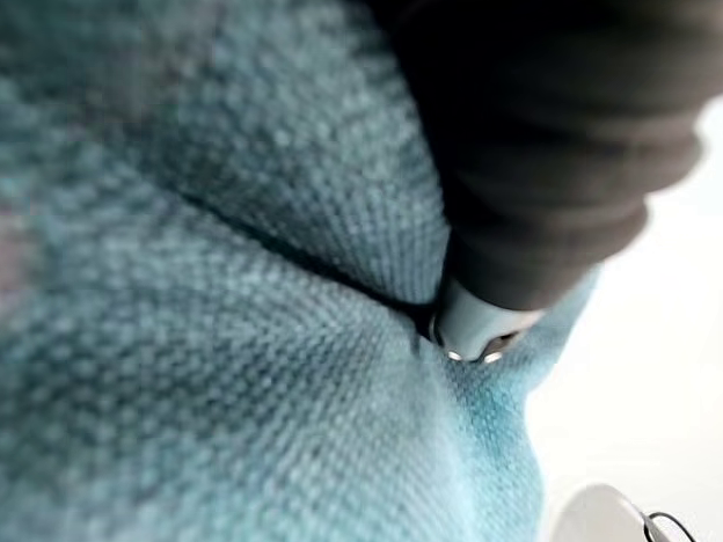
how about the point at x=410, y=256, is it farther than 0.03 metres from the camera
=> Yes.
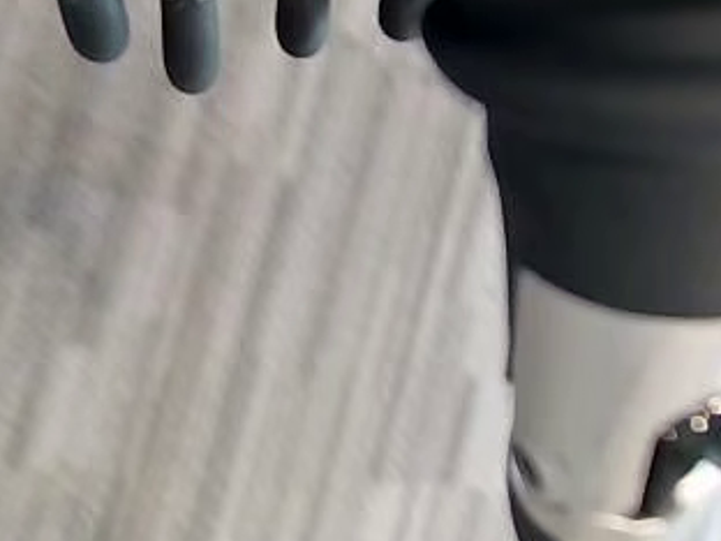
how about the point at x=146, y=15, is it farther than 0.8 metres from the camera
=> No.
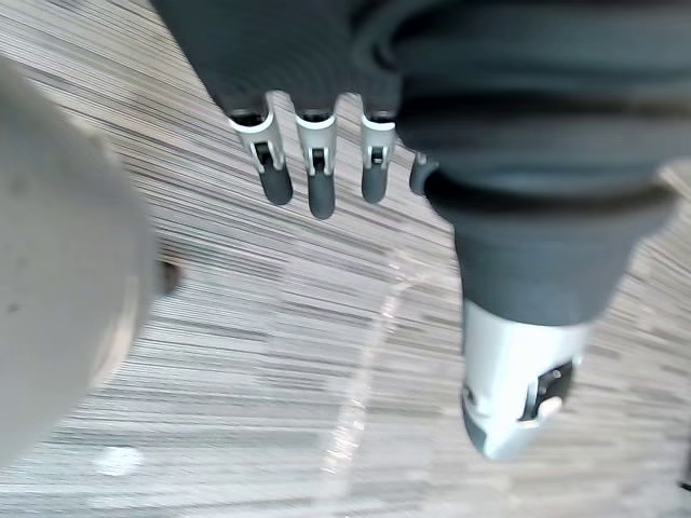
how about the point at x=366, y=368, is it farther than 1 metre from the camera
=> No.
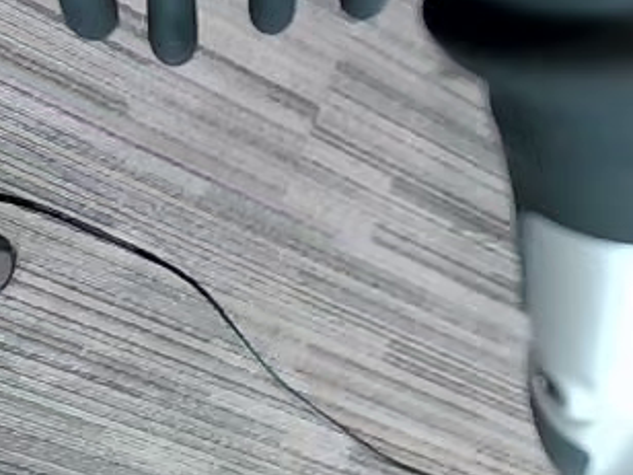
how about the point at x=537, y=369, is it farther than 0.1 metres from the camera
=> Yes.
